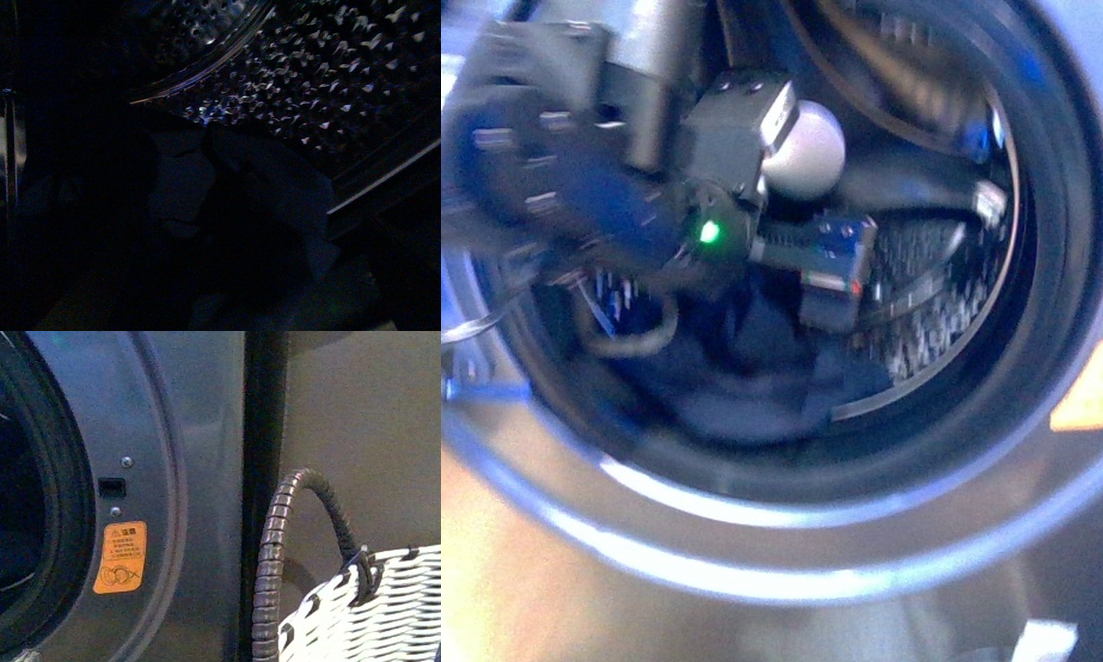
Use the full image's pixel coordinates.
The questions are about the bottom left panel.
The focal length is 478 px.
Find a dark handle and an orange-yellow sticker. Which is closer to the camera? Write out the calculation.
Dark handle: at (276, 557), depth: about 20.5 cm
Orange-yellow sticker: at (121, 557), depth: about 35.5 cm
Comparison: 20.5 < 35.5
Closer: dark handle
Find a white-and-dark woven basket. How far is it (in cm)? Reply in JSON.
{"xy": [427, 640], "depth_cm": 37.9}
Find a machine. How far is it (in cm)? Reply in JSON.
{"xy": [187, 402], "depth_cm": 29.4}
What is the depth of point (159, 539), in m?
0.346
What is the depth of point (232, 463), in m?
0.321
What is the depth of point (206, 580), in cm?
36.4
